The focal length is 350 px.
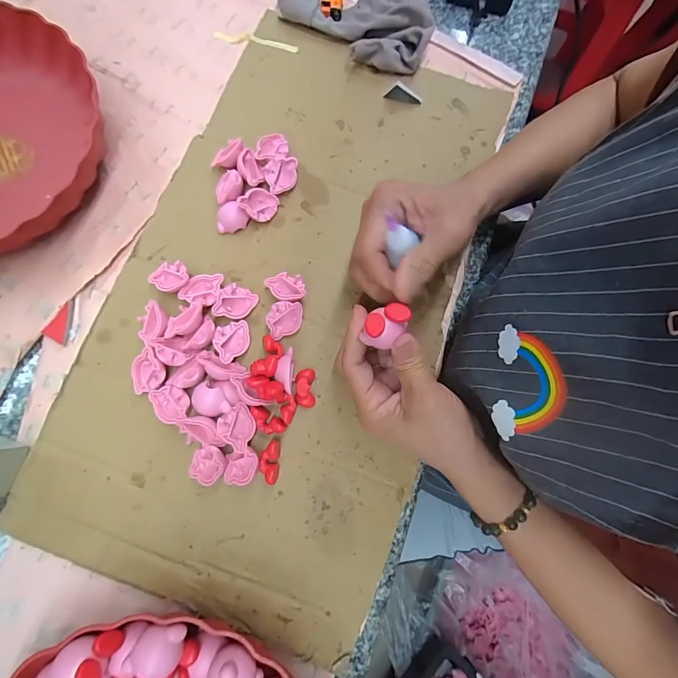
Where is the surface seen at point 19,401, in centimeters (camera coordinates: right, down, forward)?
(-26.9, 5.3, 29.7)

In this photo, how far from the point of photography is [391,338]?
0.24 m

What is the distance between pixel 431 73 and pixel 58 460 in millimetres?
505

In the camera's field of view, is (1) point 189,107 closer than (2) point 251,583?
No

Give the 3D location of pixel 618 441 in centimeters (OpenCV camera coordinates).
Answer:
(13.2, 4.8, 16.6)

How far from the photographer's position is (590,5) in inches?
37.82

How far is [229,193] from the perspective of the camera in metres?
0.32

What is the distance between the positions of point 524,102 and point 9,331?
549mm

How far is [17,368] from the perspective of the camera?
302 millimetres

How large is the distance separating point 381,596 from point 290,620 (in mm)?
71

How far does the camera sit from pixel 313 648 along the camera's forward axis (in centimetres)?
25.9

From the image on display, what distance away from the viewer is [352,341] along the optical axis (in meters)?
0.25

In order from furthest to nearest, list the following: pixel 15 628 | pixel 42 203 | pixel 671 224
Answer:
pixel 42 203
pixel 15 628
pixel 671 224

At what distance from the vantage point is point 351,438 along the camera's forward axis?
29.2cm

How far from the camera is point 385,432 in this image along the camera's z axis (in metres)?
0.24

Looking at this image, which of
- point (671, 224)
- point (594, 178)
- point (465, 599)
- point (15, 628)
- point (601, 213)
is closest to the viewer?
point (671, 224)

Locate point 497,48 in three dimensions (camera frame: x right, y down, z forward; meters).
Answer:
(0.178, -0.325, 0.396)

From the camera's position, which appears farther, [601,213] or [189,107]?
[189,107]

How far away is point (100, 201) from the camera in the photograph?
13.08 inches

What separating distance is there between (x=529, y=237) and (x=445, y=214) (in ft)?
0.17

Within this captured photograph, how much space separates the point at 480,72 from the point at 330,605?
20.72 inches

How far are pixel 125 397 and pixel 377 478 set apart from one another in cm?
21.9
